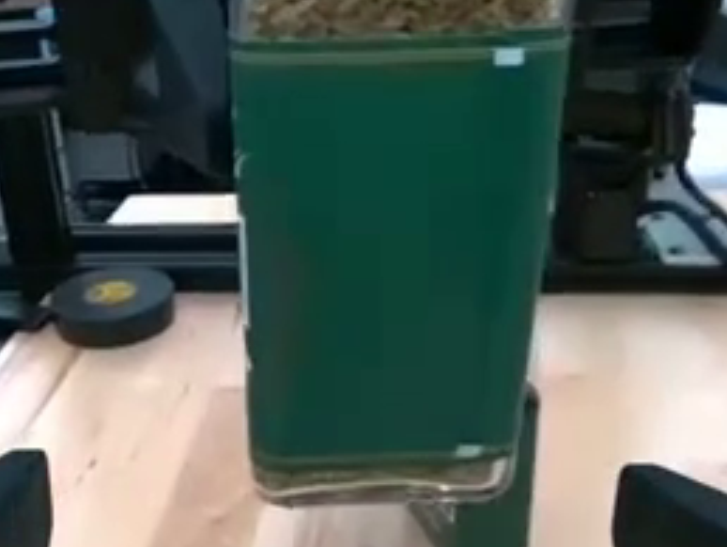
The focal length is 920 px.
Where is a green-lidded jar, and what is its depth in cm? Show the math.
Location: (401, 1)
Endpoints: (238, 169), (556, 155)
Apparent span = sqrt((556 - 238)**2 + (169 - 155)**2) = 318 px
Actual span ~ 4.1 cm
Distance = focal length * actual span / apparent span = 920 * 4.1 / 318 = 11.9 cm
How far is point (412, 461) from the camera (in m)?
0.14
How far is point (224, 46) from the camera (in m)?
0.15
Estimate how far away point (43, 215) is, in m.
0.60
